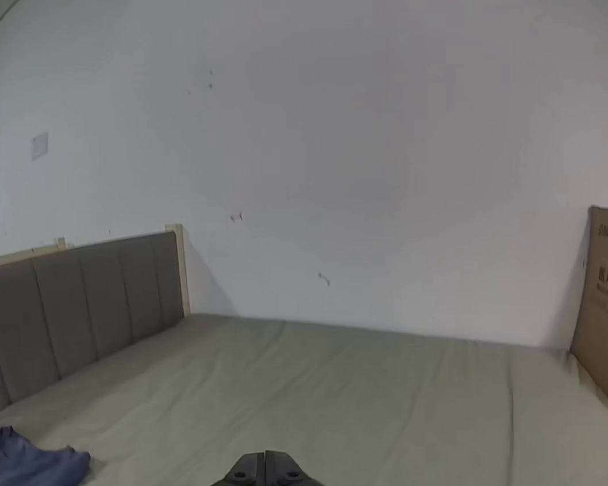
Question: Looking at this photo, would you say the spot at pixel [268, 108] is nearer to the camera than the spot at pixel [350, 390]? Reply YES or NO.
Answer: NO

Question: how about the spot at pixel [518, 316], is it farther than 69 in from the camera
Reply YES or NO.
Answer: NO

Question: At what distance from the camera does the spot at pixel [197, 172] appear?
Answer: ~49.7 in

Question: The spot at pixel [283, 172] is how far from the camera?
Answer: ~45.7 in

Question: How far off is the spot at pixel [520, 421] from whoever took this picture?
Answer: ~20.6 in

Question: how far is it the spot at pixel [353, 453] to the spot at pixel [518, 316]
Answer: ~32.4 in

